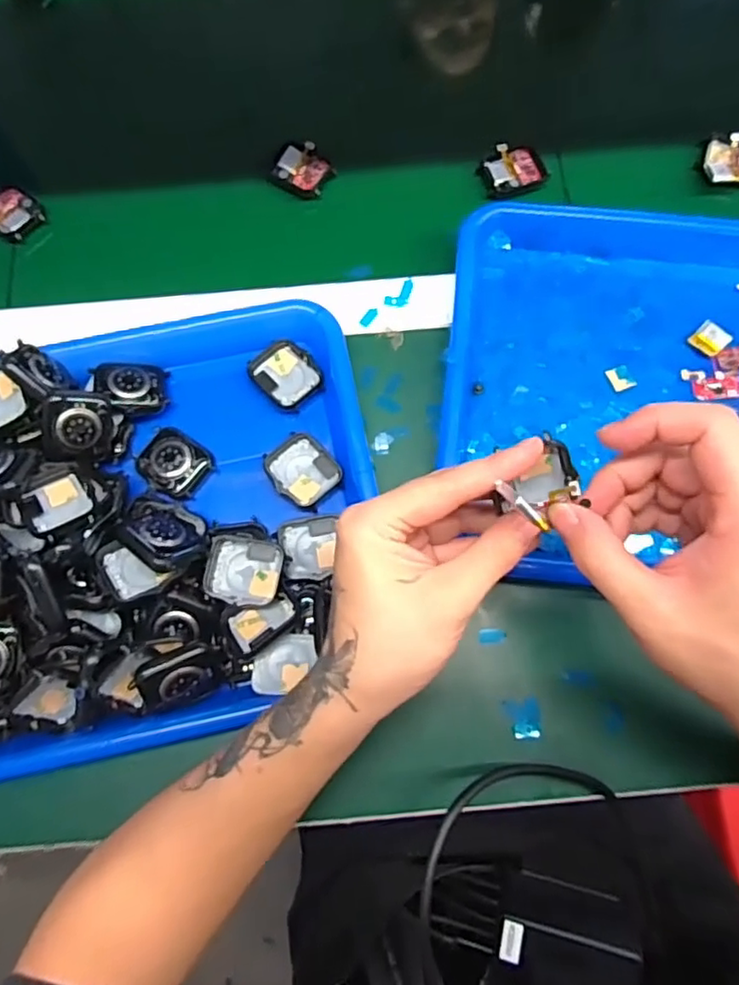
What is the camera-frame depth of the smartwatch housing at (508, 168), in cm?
45.6
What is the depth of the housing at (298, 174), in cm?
45.6
